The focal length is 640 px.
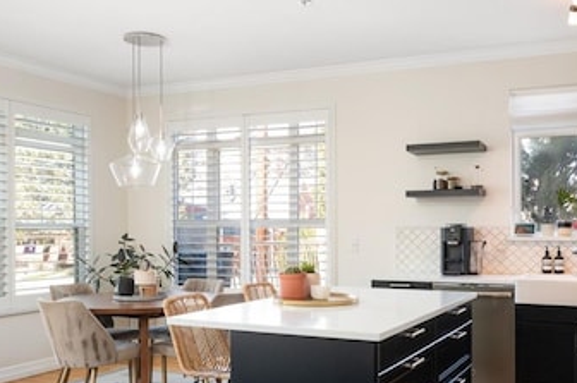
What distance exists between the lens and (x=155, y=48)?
556cm

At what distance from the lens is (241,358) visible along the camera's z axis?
104 inches

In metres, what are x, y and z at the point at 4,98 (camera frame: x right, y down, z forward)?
(-2.41, -0.78, 5.74)

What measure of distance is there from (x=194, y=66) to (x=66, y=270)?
2307 millimetres

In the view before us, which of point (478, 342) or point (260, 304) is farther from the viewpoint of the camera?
point (478, 342)

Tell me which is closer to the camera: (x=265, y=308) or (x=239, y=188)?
(x=265, y=308)

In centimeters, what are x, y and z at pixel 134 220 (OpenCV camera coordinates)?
(-163, 32, 700)

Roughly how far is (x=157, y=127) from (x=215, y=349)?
12.7 feet

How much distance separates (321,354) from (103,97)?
502 cm

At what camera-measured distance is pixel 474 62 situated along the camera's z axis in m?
5.38

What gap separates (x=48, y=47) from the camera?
5.48m

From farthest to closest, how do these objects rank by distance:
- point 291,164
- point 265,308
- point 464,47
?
point 291,164, point 464,47, point 265,308

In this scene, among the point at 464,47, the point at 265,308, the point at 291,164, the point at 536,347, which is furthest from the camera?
the point at 291,164

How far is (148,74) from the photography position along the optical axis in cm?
647

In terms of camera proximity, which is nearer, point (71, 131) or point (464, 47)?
point (464, 47)

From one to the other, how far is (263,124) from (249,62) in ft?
2.19

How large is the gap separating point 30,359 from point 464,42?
15.2 feet

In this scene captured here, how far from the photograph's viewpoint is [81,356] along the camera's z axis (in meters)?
4.28

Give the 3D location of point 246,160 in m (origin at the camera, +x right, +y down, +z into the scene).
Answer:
(-0.40, -0.30, 6.43)

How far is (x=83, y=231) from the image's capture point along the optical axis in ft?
21.3

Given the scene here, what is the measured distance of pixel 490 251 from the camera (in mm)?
5219

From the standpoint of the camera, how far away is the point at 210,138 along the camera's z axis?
6.66 metres

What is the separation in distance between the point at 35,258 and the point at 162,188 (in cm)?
146
